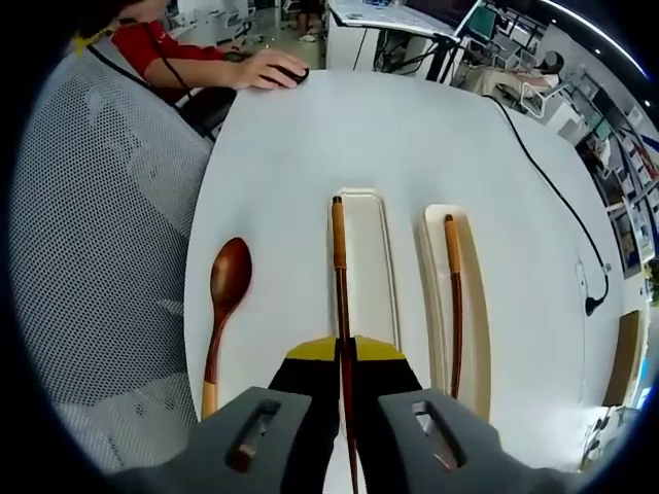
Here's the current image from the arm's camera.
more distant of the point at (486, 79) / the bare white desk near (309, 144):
the point at (486, 79)
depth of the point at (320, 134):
10 inches
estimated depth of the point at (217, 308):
6 inches
